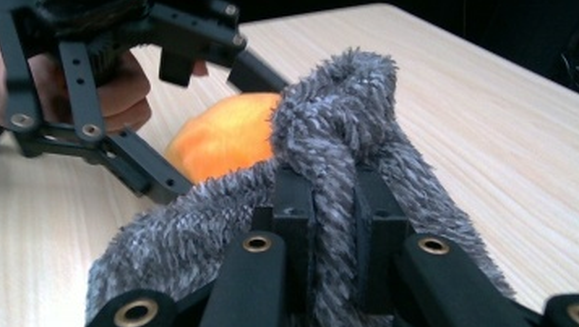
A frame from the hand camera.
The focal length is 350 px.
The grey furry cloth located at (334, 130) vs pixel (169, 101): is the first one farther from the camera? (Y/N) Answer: N
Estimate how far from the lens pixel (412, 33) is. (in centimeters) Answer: Pixel (412, 33) sits about 55.3 cm away.
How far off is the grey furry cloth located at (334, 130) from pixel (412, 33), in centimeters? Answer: approx 53.3 cm
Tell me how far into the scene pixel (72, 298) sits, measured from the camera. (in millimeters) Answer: 210 mm or so.
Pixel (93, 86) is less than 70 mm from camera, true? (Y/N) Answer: N
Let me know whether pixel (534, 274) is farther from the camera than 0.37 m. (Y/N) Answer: N
